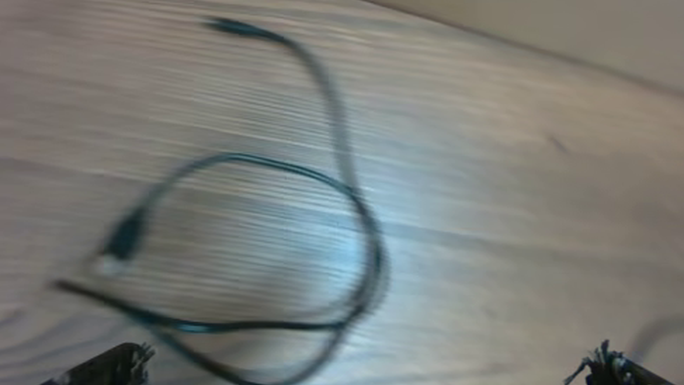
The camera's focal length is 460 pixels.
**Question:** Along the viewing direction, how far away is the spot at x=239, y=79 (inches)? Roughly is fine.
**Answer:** 13 inches

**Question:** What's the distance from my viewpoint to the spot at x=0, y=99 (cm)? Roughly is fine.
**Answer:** 30 centimeters

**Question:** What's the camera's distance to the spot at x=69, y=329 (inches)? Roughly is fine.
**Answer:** 11 inches

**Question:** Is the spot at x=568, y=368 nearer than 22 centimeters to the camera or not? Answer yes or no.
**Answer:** No

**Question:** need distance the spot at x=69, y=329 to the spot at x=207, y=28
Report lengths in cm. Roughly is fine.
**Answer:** 22 centimeters

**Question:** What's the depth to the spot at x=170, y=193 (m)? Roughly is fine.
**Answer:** 0.31 meters

